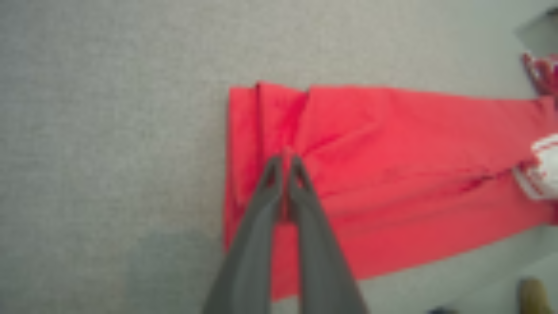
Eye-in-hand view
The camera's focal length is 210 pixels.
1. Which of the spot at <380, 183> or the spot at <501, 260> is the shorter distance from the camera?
Closer: the spot at <380, 183>
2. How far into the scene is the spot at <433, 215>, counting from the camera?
That's 17.0 cm.
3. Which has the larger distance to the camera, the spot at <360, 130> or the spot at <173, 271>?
The farther one is the spot at <360, 130>.
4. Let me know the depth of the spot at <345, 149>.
I'd say 14.4 cm.
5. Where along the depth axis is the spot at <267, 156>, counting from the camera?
That's 12.4 cm.
